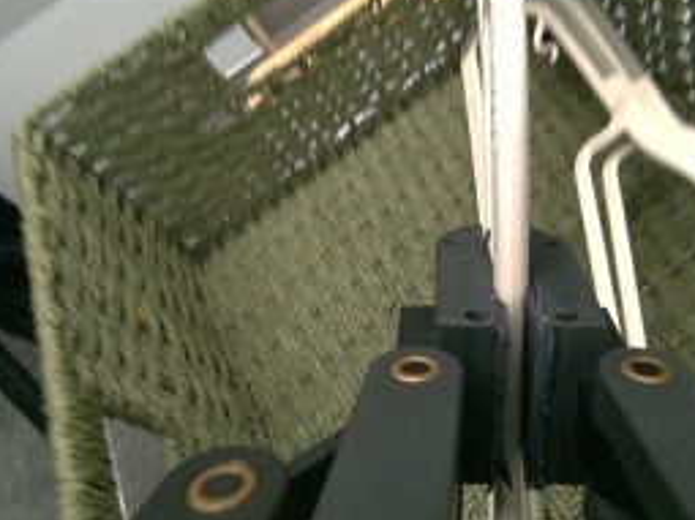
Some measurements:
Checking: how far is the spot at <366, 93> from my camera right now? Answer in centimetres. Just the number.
33.4

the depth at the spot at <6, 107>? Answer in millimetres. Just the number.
1270

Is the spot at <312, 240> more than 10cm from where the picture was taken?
Yes.

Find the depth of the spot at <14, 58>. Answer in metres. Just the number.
1.225

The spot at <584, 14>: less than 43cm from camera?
Yes.

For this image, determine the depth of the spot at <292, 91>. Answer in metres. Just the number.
0.313

